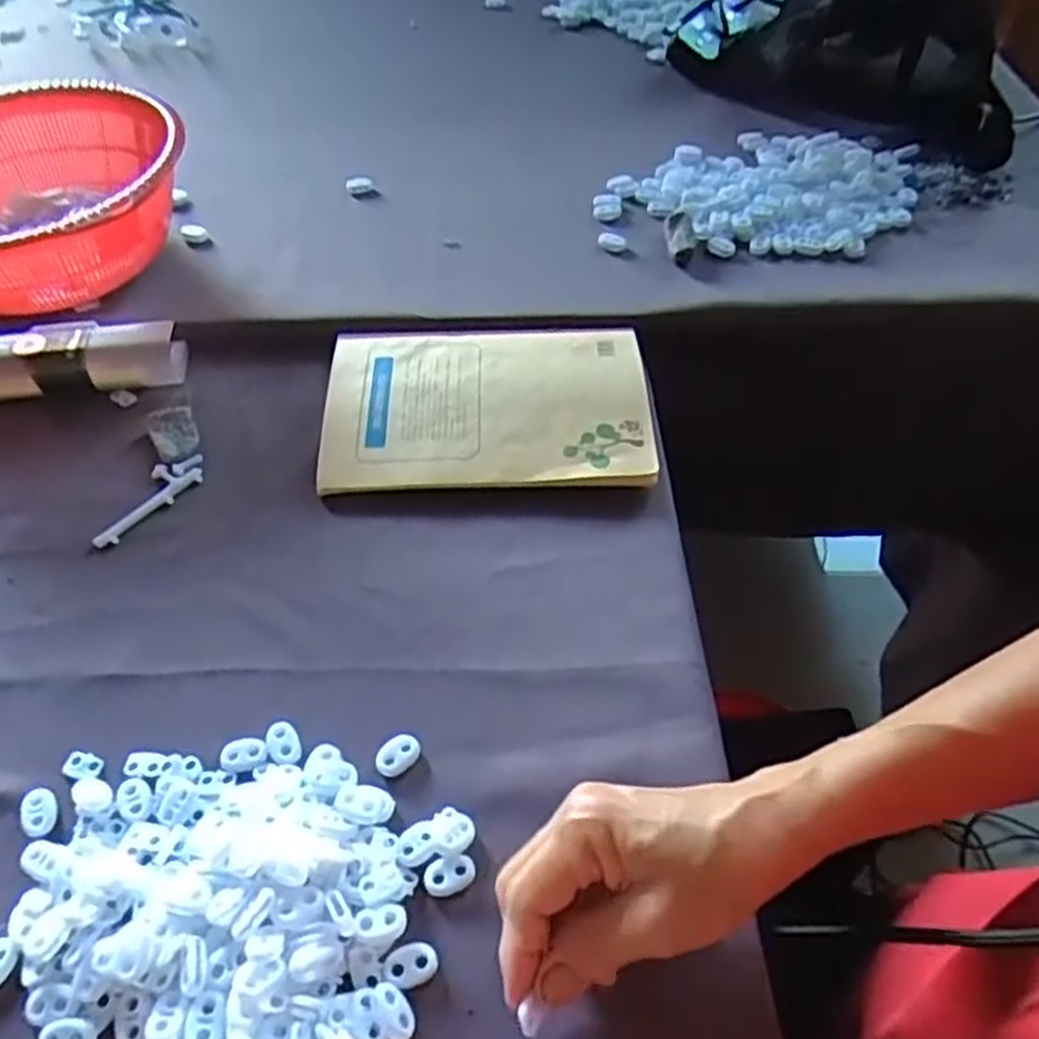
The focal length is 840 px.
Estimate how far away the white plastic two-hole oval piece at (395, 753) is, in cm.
40.3
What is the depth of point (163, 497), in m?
0.516
